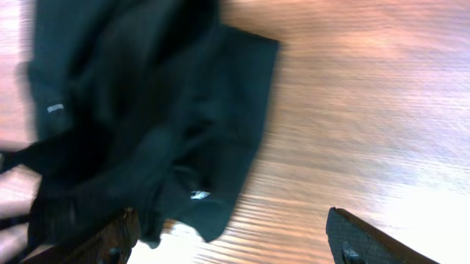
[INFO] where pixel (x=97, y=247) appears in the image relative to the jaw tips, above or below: below
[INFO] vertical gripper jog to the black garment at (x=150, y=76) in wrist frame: up: 3.2 cm
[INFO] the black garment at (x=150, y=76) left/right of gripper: left
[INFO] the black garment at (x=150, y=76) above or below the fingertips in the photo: above
